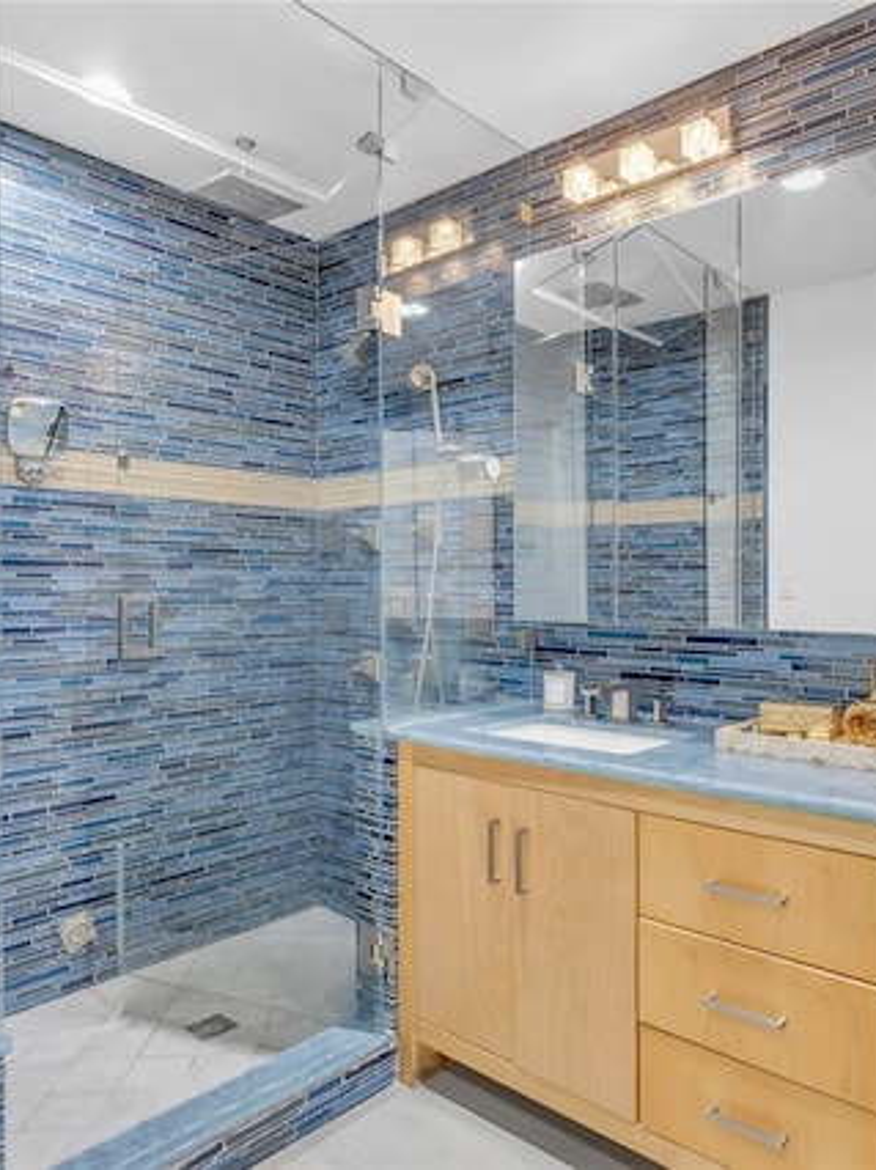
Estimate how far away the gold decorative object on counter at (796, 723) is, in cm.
201.8
